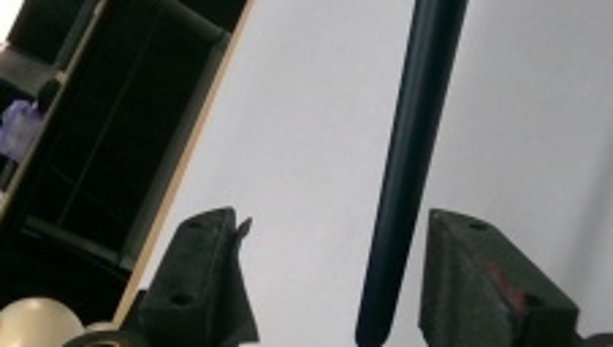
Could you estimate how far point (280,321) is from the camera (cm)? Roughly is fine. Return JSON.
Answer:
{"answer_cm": 25}
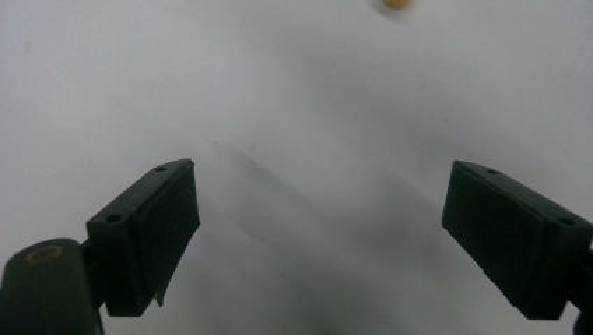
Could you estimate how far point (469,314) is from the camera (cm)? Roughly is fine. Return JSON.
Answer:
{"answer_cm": 12}
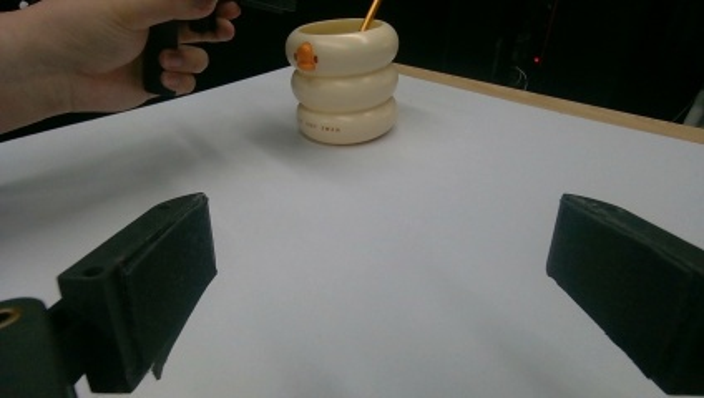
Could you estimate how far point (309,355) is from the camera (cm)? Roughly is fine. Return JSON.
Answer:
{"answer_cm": 17}
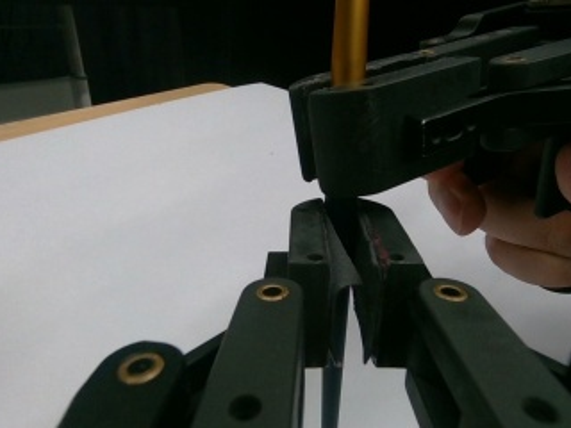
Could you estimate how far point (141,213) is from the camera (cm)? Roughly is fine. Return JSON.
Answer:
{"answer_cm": 29}
